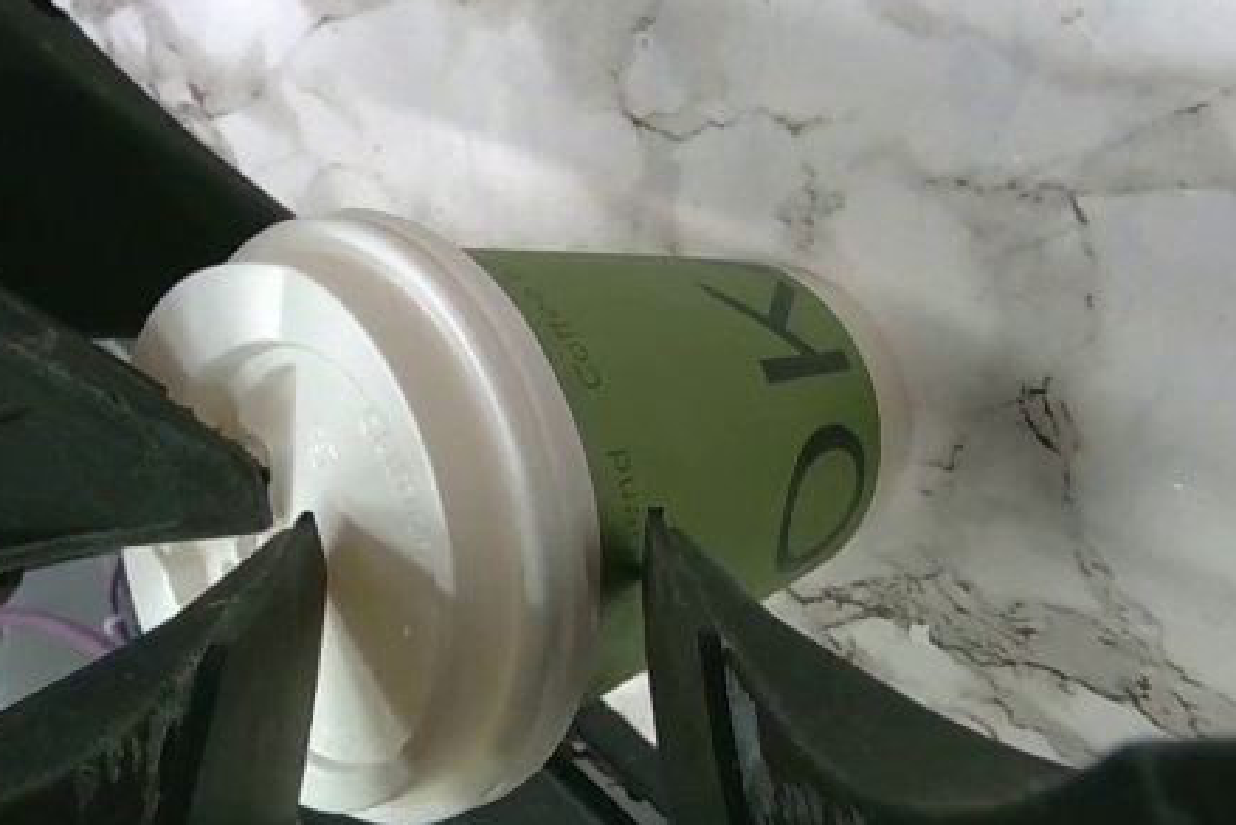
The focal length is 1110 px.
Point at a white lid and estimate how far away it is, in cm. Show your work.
Location: (356, 350)
Endpoints: (290, 219), (506, 791)
Size in pixels = √((506 - 290)² + (791 - 219)²) = 611 px
True size ≈ 8.1 cm
Distance from the camera = focal length · true size / size in pixels = 1110 · 8.1 / 611 = 14.7 cm
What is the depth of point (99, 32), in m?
0.492
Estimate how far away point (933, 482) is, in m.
0.212
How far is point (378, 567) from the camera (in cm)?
13.9
